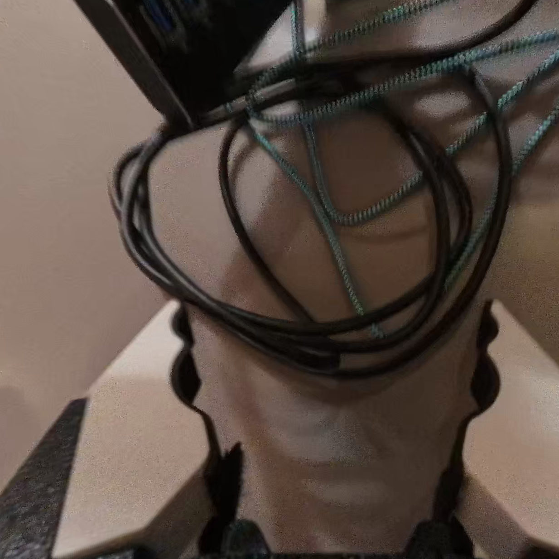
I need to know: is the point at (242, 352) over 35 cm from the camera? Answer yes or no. no
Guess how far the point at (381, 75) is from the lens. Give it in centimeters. 18.5
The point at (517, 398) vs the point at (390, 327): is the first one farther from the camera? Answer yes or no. no
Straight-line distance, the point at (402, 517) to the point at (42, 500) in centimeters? 12.5
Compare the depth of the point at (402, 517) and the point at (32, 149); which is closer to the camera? point at (402, 517)
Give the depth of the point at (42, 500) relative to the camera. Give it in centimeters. 6.6
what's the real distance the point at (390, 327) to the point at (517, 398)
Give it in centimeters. 7.8
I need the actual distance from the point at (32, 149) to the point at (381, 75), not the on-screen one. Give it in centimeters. 24.7
